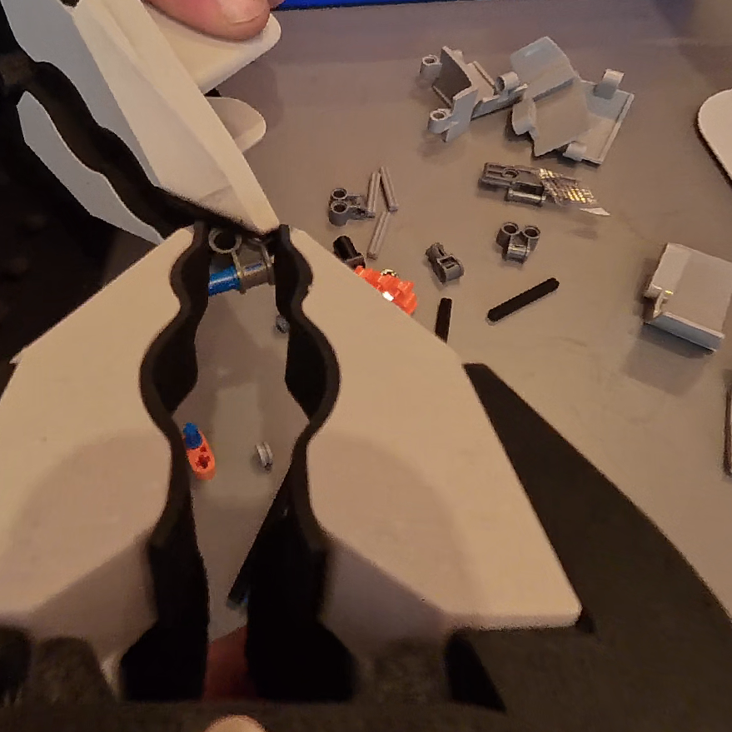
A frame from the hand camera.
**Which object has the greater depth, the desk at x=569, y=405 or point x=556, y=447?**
the desk at x=569, y=405

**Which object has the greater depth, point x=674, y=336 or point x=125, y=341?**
point x=674, y=336

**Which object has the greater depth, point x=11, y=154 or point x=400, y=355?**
point x=11, y=154

